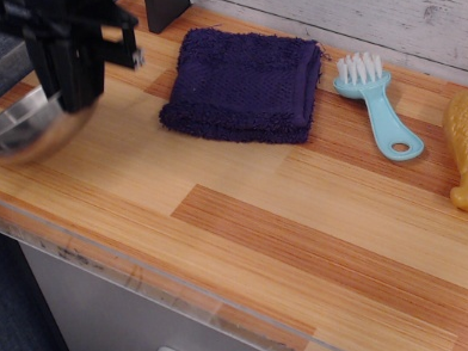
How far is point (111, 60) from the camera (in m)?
0.40
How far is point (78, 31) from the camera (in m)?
0.40
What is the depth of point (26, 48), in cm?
41.3
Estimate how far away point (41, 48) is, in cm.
40.9
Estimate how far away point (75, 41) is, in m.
0.40
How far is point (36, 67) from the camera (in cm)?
41.9
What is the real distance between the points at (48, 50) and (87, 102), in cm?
3.8
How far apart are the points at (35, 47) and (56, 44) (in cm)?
1.8
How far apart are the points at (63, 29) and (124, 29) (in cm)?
4.9
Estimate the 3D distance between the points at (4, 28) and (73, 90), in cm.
5.8
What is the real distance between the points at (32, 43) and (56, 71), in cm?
2.3
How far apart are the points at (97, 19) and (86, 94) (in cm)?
6.1
